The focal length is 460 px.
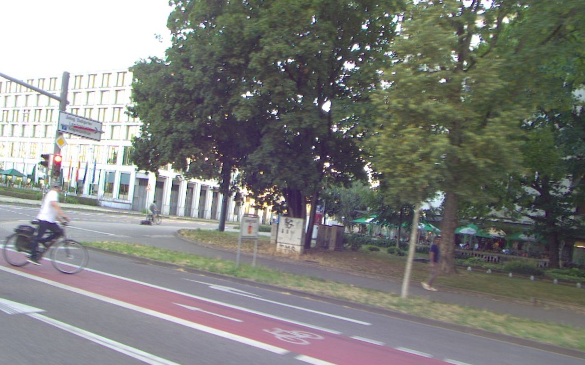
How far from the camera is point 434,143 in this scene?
10.2m

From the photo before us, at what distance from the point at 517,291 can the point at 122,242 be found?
15.0 m

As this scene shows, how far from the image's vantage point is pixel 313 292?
11249 millimetres

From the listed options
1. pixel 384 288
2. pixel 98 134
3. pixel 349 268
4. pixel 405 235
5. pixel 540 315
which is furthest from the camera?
pixel 405 235

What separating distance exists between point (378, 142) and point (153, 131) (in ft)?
34.8

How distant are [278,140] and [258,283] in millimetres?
5895

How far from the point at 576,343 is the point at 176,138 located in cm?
1354

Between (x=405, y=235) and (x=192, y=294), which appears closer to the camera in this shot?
(x=192, y=294)

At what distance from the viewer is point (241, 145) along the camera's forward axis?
707 inches

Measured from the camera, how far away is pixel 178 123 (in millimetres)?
17463

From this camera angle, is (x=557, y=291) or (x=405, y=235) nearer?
(x=557, y=291)

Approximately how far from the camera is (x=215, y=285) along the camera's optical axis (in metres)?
10.9

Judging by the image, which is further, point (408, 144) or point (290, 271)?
point (290, 271)

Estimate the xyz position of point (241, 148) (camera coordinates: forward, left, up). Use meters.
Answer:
(20.25, 2.26, 1.41)

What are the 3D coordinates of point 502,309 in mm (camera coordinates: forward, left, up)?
(12707, -5725, -3372)

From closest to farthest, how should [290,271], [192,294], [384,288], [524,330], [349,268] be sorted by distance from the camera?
[192,294]
[524,330]
[384,288]
[290,271]
[349,268]

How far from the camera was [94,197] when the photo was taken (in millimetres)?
76722

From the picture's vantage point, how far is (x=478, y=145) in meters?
10.8

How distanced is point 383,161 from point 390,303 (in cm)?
349

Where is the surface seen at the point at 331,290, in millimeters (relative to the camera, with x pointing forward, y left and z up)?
(11574, -991, -2676)

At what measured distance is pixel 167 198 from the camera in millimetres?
74321

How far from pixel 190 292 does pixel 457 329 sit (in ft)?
18.2

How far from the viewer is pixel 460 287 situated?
1544 cm
